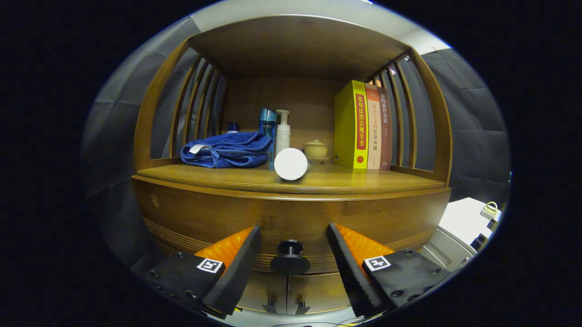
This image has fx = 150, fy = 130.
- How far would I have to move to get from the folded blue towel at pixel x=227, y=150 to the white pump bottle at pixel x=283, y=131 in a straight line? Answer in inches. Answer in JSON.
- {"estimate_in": 9.9}
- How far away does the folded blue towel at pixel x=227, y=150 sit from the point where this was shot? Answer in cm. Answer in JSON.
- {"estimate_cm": 24.3}
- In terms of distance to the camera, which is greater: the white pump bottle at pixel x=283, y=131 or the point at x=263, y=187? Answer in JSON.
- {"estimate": "white pump bottle at pixel x=283, y=131"}
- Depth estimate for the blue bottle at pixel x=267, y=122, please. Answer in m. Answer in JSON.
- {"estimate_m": 0.429}
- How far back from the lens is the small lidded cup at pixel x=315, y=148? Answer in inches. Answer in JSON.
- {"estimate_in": 16.9}
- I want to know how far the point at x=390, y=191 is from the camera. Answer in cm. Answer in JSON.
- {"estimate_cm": 15.7}
